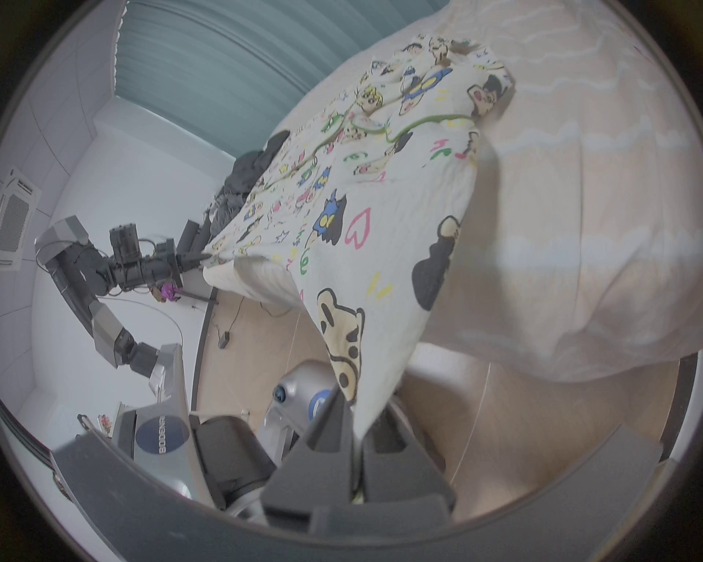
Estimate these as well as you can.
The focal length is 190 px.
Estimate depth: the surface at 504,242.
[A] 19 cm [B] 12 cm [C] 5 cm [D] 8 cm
D
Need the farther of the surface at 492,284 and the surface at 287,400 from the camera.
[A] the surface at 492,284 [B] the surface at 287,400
B
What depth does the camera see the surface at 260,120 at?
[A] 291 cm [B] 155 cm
B
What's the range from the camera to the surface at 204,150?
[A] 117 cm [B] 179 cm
B
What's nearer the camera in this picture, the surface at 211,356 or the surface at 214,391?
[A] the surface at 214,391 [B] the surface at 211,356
A
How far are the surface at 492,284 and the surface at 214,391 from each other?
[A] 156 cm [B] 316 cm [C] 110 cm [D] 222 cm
D
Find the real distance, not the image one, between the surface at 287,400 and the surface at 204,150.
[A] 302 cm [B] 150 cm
A
